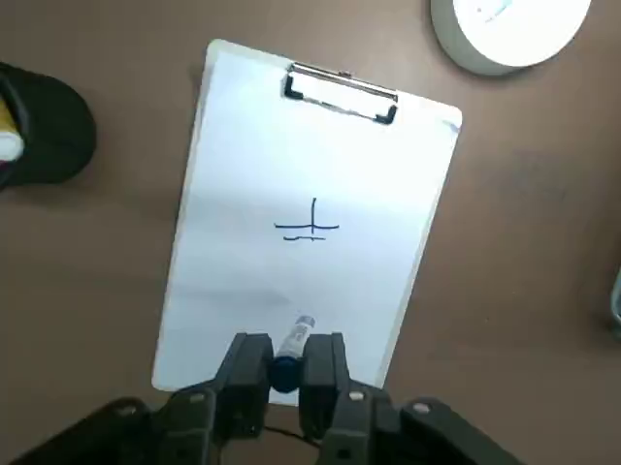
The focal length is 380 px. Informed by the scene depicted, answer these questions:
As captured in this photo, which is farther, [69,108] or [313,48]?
[313,48]

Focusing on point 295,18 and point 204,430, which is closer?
point 204,430

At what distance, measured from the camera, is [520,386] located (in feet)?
1.330

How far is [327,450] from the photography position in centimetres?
8.0

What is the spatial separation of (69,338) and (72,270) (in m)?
0.063

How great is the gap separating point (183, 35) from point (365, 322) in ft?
0.956

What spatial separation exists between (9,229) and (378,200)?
12.11 inches

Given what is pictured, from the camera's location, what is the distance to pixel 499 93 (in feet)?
1.086

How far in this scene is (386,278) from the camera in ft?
1.160

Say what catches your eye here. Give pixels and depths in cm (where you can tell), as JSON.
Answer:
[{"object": "metal clip", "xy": [341, 91], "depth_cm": 30.8}, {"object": "drawn character", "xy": [312, 225], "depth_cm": 33.2}, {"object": "blue pen", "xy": [296, 340]}]

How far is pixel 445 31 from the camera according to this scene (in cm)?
30.0

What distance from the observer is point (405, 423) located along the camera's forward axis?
0.096m

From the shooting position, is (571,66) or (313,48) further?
(571,66)

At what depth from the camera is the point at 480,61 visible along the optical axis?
299mm

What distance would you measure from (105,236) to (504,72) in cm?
36.1

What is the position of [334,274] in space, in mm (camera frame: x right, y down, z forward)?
(19, 35, 346)

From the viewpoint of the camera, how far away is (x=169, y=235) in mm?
319

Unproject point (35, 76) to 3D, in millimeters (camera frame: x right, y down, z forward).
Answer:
(-178, -103, 238)
